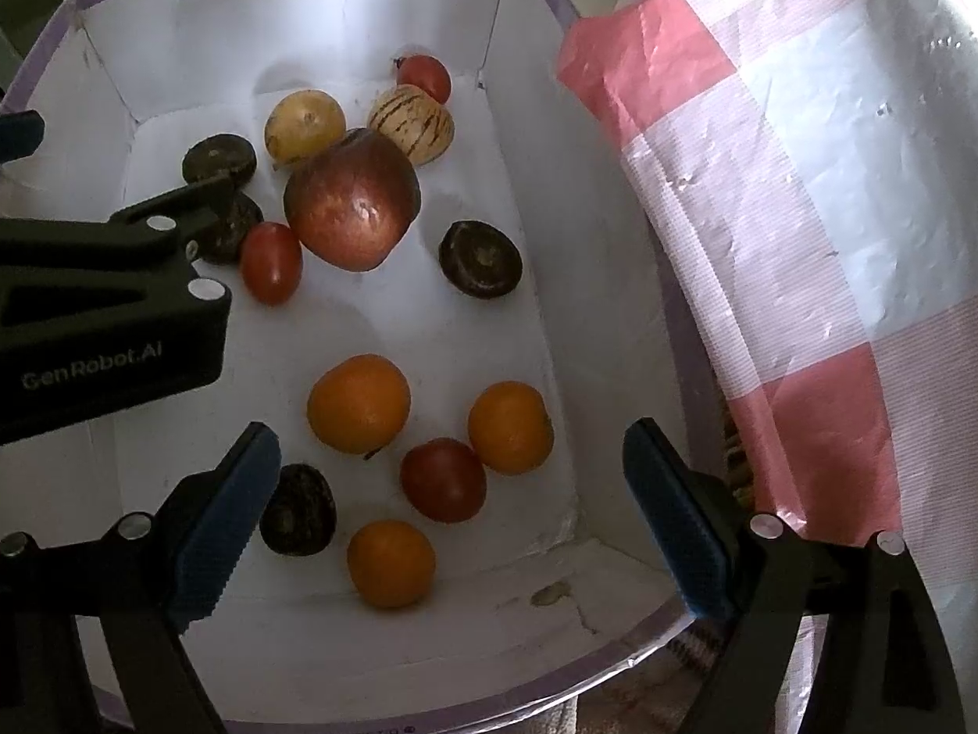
Q1. Tell me how far into the scene the red fruit @ [270, 266] sits, measured from the camera. Give it in mm.
A1. 213 mm

Q2. Give me the depth of the purple-rimmed white cardboard box. Give it in mm.
A2. 219 mm

Q3. What distance is the orange @ [509, 424] from the camera at (mm)?
A3. 198 mm

Q4. how wide the orange @ [509, 424] is (mm)?
A4. 36 mm

